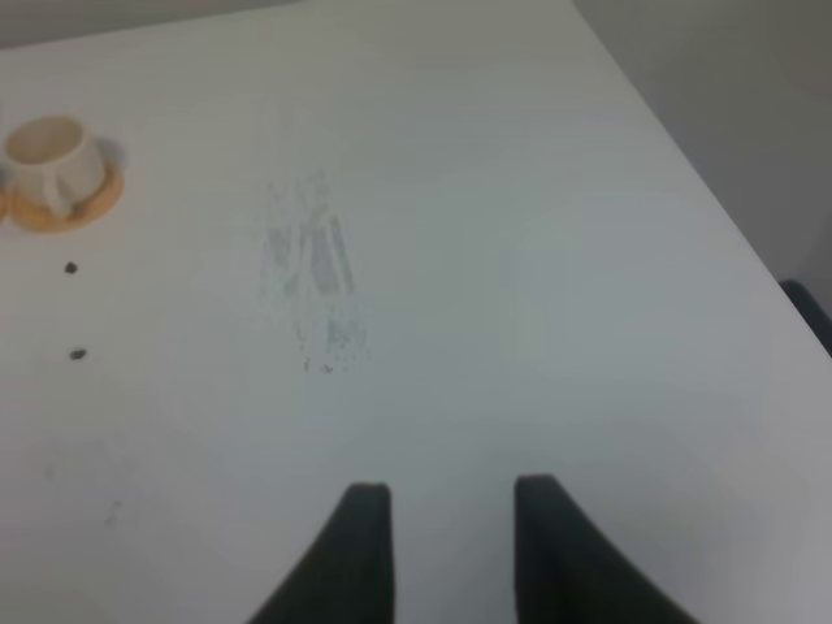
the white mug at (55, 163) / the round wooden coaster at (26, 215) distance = 2.0 inches
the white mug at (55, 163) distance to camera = 18.9 inches
